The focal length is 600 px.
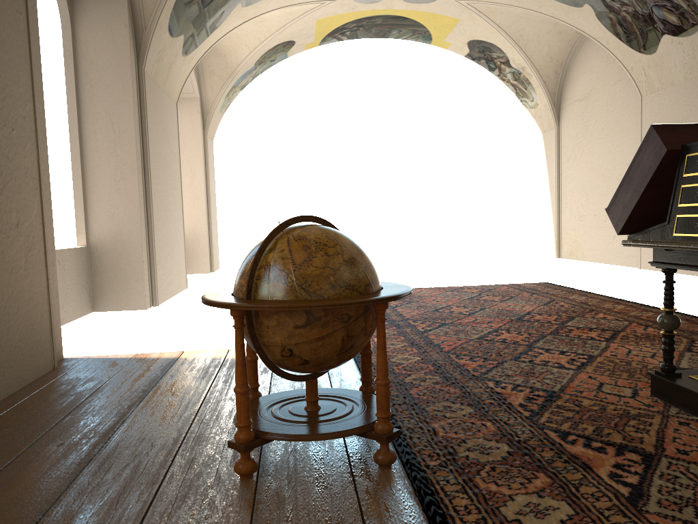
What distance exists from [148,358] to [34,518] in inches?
143

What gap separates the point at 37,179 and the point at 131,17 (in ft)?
18.1

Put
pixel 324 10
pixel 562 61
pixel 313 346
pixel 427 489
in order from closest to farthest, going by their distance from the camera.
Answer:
pixel 427 489 < pixel 313 346 < pixel 324 10 < pixel 562 61

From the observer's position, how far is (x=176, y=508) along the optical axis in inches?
119

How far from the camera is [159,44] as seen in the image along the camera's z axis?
11045 mm

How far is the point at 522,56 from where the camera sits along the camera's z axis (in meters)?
18.2

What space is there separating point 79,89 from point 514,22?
12.3m

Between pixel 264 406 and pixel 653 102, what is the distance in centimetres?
1378

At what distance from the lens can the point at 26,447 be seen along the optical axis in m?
3.94

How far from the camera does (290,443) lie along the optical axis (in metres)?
3.86

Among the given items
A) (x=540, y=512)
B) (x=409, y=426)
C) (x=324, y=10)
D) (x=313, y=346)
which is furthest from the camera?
(x=324, y=10)

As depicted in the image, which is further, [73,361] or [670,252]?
[73,361]

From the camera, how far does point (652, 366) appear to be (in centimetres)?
535

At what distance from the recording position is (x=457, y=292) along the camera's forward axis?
1132cm

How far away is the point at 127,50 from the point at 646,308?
9.16 metres

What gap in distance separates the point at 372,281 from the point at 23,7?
480 cm

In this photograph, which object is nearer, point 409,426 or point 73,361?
point 409,426

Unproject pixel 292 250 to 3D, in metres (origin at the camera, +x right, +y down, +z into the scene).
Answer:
(-0.31, -0.13, 3.37)

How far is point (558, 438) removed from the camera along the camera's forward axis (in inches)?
146

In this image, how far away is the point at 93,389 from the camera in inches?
209

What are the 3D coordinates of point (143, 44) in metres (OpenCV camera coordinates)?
(-3.56, -3.97, 10.48)

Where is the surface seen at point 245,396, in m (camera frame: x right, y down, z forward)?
(-0.57, 0.67, 3.31)

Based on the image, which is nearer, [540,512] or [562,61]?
[540,512]
